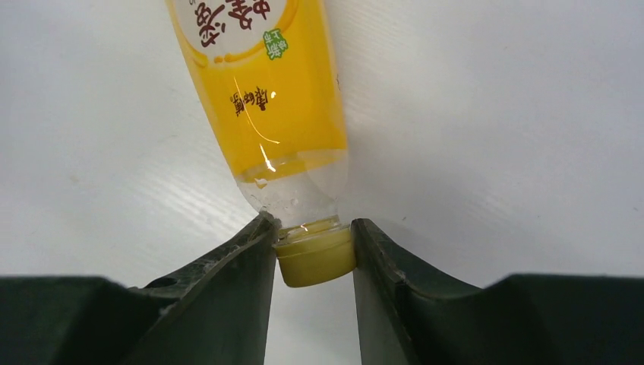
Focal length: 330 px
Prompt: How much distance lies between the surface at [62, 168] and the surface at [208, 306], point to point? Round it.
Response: 0.22 m

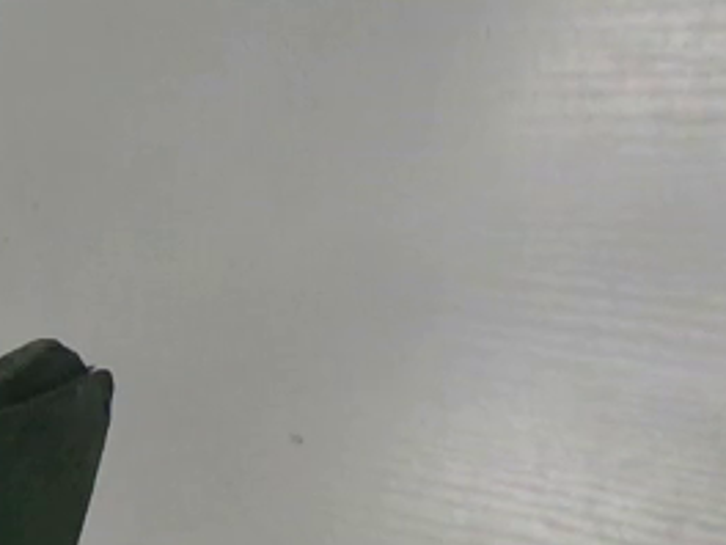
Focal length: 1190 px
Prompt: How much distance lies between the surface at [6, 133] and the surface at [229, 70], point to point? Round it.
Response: 0.09 m

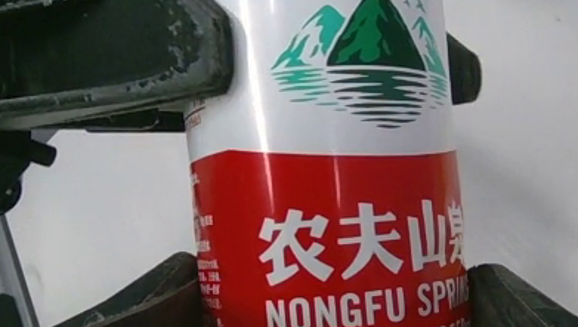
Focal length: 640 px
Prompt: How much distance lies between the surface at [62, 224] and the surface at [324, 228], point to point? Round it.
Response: 0.57 m

